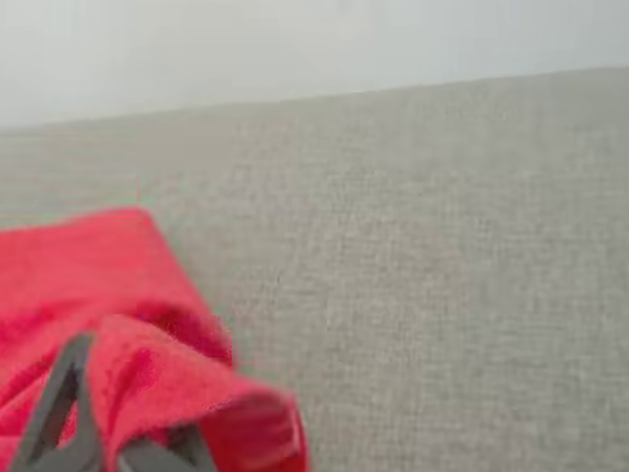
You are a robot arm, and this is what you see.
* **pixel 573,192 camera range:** 27.8 centimetres
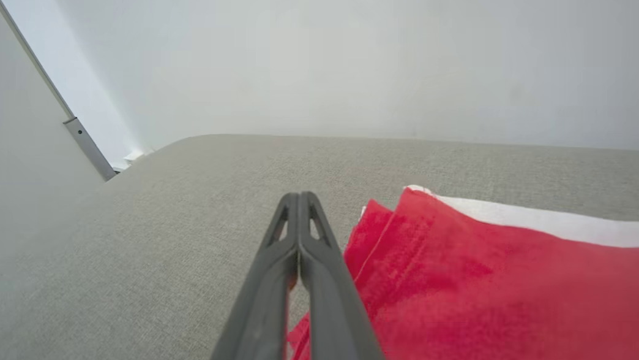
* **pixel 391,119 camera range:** 53.2 centimetres
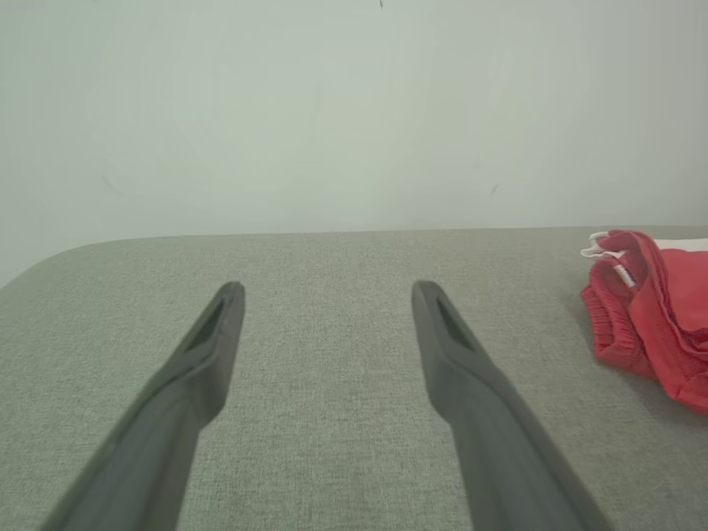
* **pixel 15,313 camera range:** 34.5 centimetres
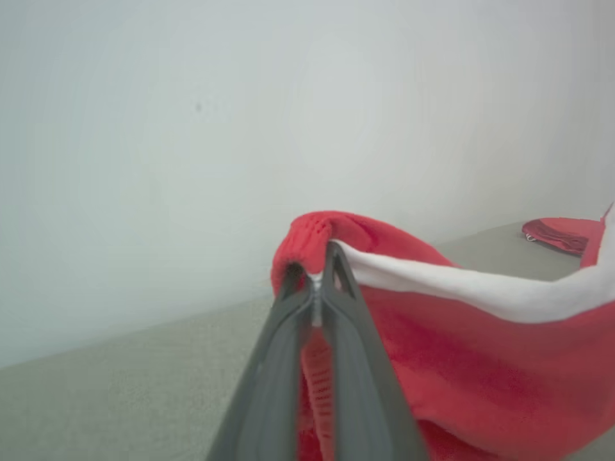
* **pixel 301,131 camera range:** 55.0 centimetres
